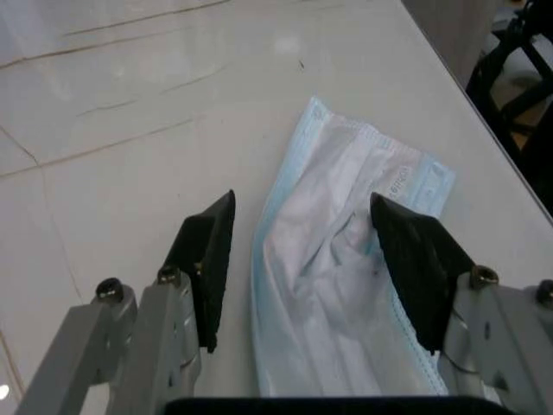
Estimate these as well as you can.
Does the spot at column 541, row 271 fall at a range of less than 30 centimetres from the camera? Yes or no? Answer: yes
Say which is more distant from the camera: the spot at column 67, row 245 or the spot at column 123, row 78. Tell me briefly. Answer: the spot at column 123, row 78
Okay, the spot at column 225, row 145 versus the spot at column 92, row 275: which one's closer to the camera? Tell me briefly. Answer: Going with the spot at column 92, row 275.
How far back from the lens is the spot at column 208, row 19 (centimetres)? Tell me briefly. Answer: The camera is 27.3 centimetres from the spot at column 208, row 19.
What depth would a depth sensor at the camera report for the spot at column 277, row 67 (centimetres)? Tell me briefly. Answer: Looks like 22.3 centimetres.
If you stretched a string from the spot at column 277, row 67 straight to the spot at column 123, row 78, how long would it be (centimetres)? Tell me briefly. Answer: Roughly 12.5 centimetres in a straight line.
